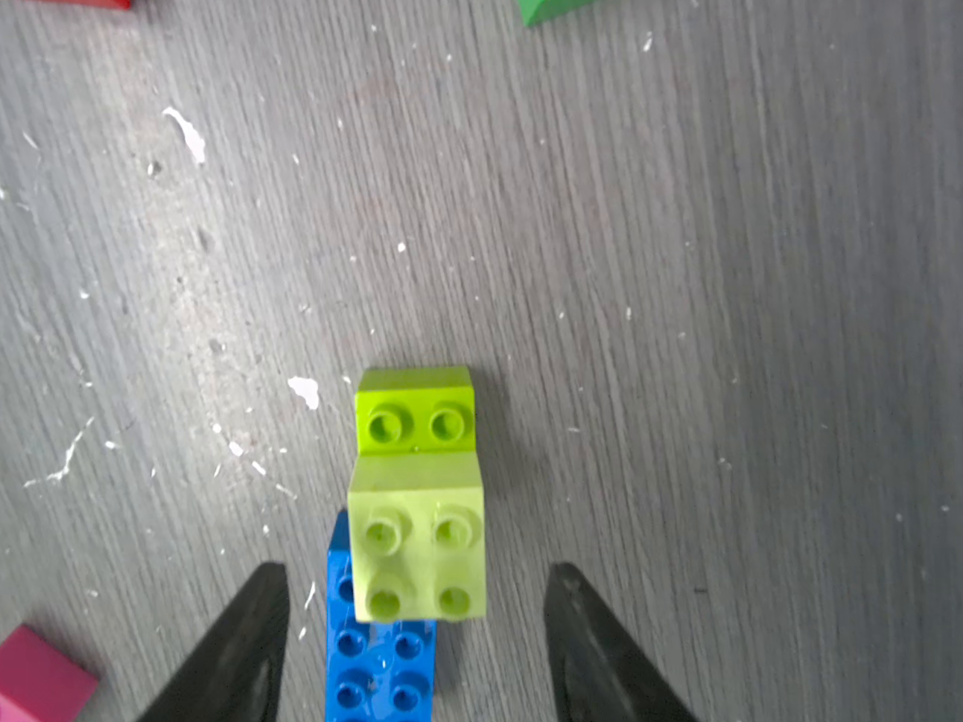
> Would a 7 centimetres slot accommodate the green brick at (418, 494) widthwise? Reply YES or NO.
YES
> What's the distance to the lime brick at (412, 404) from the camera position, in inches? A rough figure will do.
5 inches
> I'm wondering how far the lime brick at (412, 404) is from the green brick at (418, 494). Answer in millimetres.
23 millimetres
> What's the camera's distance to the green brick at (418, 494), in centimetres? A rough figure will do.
11 centimetres
